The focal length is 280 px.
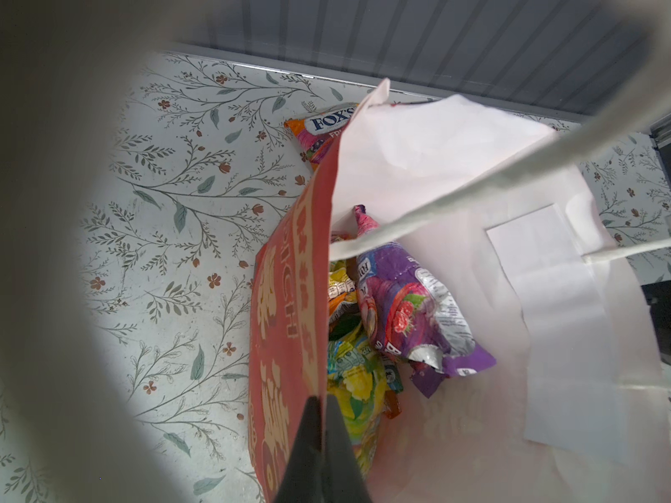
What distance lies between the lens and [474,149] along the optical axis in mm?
184

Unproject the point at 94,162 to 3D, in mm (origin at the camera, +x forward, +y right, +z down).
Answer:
(346, -311, -108)

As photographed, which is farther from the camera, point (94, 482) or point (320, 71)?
point (320, 71)

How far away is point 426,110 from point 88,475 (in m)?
0.413

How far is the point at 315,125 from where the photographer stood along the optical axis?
1.342ft

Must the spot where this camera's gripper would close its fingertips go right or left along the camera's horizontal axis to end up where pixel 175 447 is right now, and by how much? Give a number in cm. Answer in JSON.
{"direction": "left", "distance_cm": 16.3}

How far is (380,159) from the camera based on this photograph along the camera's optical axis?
0.540 feet

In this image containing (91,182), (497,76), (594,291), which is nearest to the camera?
(594,291)

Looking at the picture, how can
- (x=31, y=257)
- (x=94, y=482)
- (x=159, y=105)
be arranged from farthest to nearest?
(x=159, y=105)
(x=31, y=257)
(x=94, y=482)

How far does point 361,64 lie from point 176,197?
0.380 metres

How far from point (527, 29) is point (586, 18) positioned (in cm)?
7.9

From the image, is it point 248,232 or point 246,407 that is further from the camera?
point 248,232

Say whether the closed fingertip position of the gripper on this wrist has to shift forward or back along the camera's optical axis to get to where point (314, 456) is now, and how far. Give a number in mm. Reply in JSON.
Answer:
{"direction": "back", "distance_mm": 26}

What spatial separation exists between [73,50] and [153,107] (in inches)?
5.65

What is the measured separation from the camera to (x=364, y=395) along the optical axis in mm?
209

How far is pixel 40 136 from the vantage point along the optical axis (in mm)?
339

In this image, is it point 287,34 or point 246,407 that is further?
point 287,34

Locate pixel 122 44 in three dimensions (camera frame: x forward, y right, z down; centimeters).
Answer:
(40.4, -32.1, -29.1)

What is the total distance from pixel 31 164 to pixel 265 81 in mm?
326

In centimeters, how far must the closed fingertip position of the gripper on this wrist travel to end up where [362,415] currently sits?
12.8

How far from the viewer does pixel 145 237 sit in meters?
0.335

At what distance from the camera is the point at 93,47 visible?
0.392 metres

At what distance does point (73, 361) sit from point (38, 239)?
0.141 meters

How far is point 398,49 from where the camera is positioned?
0.479 meters

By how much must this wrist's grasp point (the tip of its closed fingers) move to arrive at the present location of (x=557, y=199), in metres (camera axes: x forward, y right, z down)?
(0.110, 0.159, -0.084)

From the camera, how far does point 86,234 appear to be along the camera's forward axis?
0.321 m

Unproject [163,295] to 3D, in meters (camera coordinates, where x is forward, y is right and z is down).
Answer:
(0.322, -0.204, 0.049)
